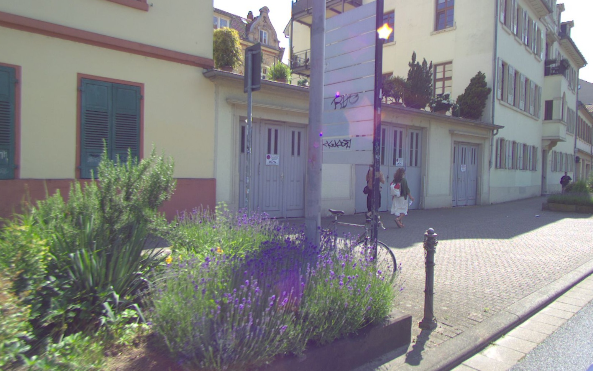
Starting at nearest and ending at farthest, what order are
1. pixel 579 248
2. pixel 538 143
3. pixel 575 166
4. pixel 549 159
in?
1. pixel 579 248
2. pixel 538 143
3. pixel 549 159
4. pixel 575 166

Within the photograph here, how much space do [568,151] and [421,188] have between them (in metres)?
24.1

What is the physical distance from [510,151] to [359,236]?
15167mm

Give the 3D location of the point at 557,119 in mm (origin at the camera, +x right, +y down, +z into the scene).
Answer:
(17142, -4150, 24715)

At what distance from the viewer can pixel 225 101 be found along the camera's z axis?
32.1 ft

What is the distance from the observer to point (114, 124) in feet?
26.8

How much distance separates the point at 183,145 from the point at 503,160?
56.4ft

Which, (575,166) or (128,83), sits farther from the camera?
(575,166)

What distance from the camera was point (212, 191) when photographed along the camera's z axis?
963 cm

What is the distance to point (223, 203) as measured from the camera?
32.6 ft

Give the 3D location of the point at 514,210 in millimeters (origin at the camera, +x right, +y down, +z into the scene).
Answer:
(9068, 1001, 15769)

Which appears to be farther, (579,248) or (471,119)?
(471,119)

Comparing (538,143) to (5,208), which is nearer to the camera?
(5,208)

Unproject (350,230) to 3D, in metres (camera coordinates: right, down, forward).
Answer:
(1.33, 1.07, 9.34)

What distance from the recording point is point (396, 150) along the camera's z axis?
46.3 ft

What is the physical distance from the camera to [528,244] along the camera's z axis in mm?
7888

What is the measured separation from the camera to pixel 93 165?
7.95 meters

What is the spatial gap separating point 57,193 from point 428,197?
13.5 meters

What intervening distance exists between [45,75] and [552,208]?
736 inches

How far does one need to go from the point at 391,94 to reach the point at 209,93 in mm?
7888

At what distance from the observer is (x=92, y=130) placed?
7849mm

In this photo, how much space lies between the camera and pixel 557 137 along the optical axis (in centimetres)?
2474

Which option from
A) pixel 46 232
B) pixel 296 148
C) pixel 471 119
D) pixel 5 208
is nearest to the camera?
pixel 46 232
